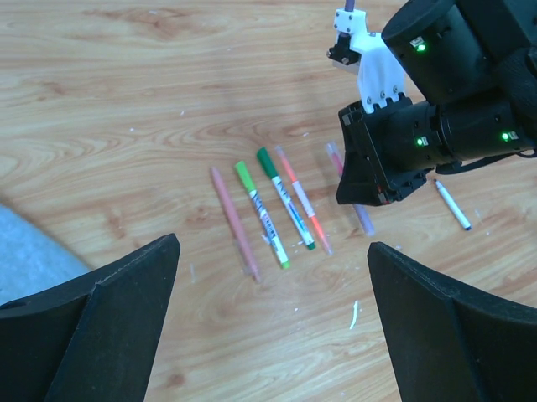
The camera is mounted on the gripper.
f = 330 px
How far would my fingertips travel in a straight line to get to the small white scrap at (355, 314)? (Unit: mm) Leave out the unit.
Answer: 283
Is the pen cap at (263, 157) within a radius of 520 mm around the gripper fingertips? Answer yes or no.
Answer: Yes.
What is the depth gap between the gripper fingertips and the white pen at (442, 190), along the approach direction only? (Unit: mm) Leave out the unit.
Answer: 246
